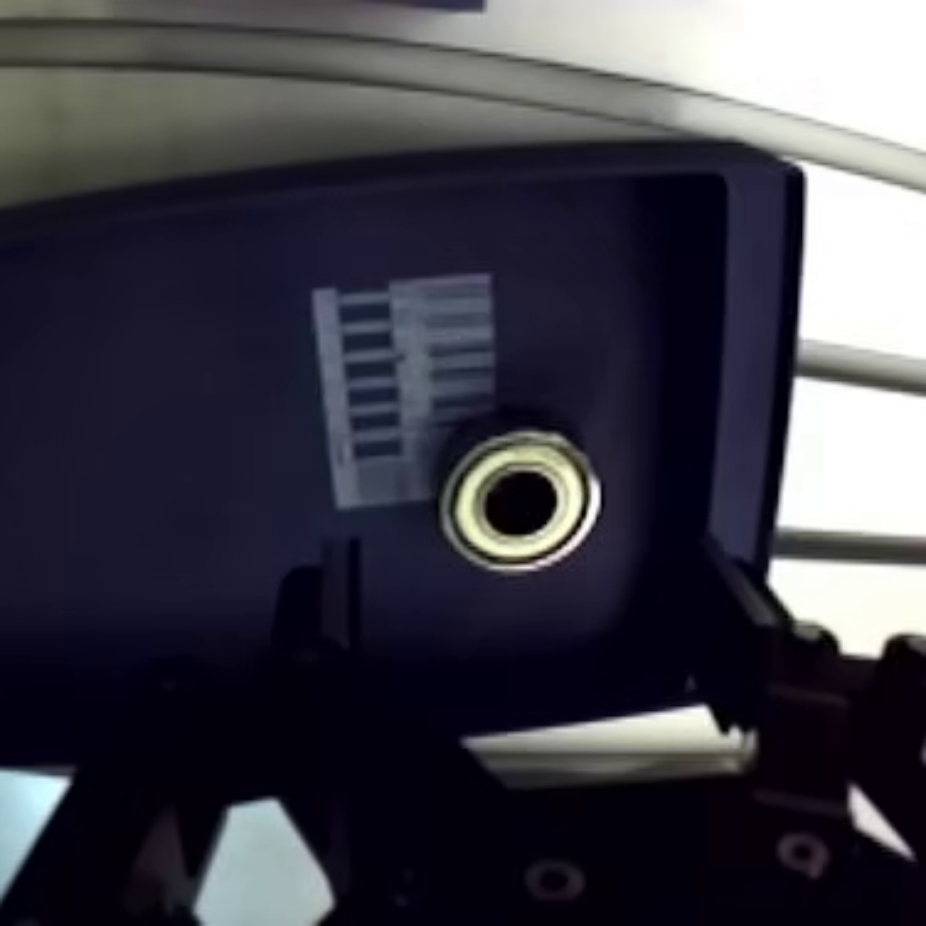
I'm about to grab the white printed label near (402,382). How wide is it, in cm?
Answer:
3.5 cm
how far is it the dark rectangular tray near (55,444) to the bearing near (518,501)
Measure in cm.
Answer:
10.2 cm
